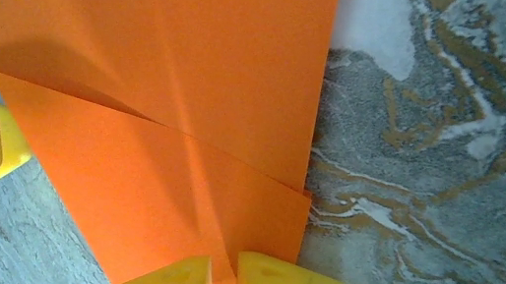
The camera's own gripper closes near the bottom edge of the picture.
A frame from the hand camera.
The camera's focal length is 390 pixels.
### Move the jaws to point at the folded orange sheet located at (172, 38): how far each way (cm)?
Left 1 cm, up 5 cm

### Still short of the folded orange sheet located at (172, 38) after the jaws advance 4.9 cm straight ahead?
No

